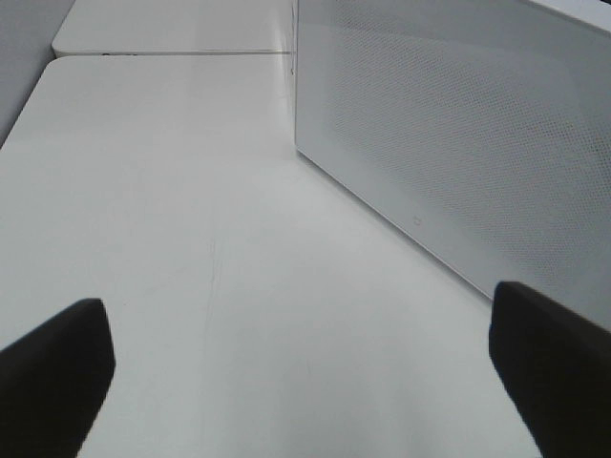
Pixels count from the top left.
[request] From the camera, how far is the spot at pixel <516, 444> in cm? Round it.
[reply] 35 cm.
[request] Of the spot at pixel <65, 185> and the spot at pixel <256, 369>, which has the smaller depth?
[reply] The spot at pixel <256, 369>.
[request] Which of the spot at pixel <270, 260> and the spot at pixel <239, 101> is the camera farther from?
[reply] The spot at pixel <239, 101>.
[request] Quick one: depth of the spot at pixel <118, 41> in cm? Round it.
[reply] 72 cm.
[request] What is the direct line distance between the spot at pixel <516, 444> and the spot at pixel <256, 369> in cm? Round it.
[reply] 20 cm.
